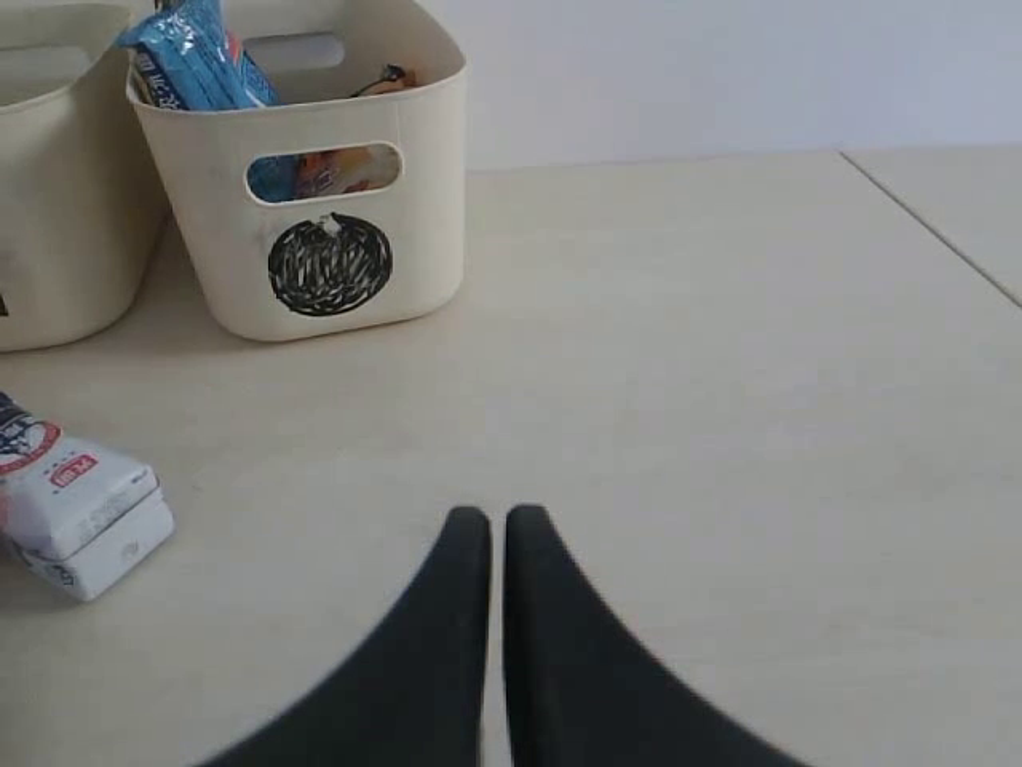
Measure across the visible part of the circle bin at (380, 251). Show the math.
Real size ≈ 15.7 cm
Edge pixels: (160, 170), (463, 170)
Apparent size = 463 − 160 = 303 px
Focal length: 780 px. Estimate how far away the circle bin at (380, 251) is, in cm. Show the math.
Distance = focal length × real size ÷ apparent size = 780 × 15.7 ÷ 303 = 40.4 cm
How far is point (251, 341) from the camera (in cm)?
47.0
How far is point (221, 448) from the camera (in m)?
0.40
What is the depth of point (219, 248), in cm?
42.1
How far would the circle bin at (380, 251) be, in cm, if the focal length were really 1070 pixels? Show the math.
Distance = focal length × real size ÷ apparent size = 1070 × 15.7 ÷ 303 = 55.4 cm
